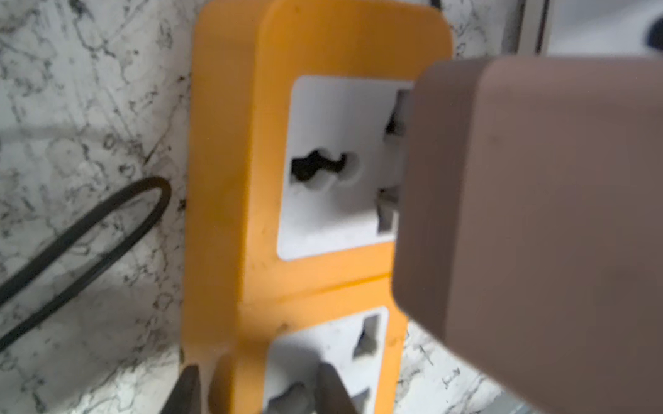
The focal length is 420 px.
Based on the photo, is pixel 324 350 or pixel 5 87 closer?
pixel 5 87

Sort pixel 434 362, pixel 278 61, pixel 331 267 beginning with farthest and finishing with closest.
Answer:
pixel 434 362 → pixel 331 267 → pixel 278 61

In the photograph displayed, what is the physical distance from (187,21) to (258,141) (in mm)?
35

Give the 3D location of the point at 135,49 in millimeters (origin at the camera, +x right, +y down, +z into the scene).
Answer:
(-39, -29, 76)

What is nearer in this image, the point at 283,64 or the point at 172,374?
the point at 283,64

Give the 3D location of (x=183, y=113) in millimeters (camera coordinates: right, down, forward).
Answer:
(-32, -19, 87)

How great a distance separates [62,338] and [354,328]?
63 millimetres

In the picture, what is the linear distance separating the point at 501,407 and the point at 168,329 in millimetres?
184

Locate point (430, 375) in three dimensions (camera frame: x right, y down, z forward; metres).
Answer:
(0.035, 0.060, 0.185)

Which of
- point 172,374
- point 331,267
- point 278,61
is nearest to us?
point 278,61

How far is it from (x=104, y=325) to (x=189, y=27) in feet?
0.214

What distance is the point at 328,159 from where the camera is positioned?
0.262 ft

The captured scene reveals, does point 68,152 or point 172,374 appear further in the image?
point 172,374

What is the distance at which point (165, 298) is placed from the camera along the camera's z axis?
0.099 meters

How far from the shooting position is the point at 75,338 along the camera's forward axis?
8.8 cm

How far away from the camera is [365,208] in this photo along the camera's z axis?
0.085 m

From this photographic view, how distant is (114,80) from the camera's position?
0.247ft

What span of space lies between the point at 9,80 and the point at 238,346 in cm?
6.1

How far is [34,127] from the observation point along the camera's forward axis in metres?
0.069

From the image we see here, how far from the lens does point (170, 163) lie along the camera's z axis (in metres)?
0.088

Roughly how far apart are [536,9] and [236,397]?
0.140m

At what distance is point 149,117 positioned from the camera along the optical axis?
8.2 cm

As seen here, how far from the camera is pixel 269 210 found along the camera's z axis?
7.2 centimetres
